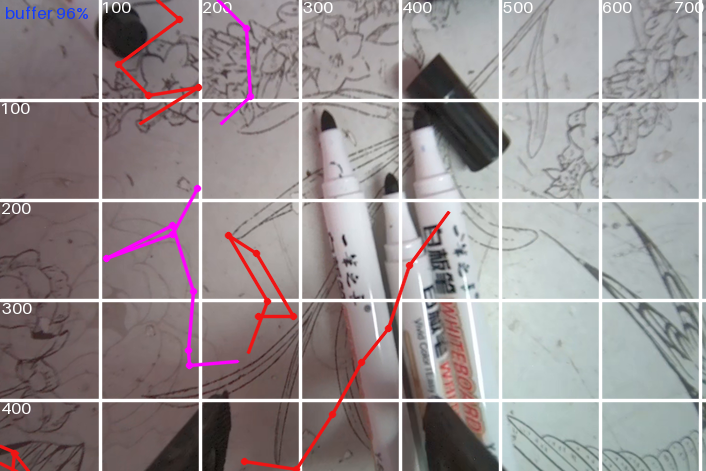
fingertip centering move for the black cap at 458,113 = right by 4.1 cm, then up by 7.5 cm
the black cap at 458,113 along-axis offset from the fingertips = 4.0 cm
